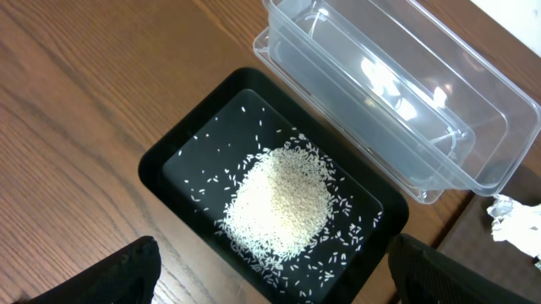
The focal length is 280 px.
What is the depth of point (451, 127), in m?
0.387
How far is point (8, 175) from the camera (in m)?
0.313
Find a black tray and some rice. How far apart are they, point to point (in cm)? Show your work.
Black tray: at (170, 165), depth ≈ 33.4 cm
Rice: at (279, 203), depth ≈ 33.9 cm
Difference across the image ≈ 14.1 cm
Depth difference = 33.9 - 33.4 = 0.5 cm
Straight-line distance = √(difference across the image² + depth difference²) = √(14.1² + 0.5²) = 14.1 cm
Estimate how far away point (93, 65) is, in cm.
35.5
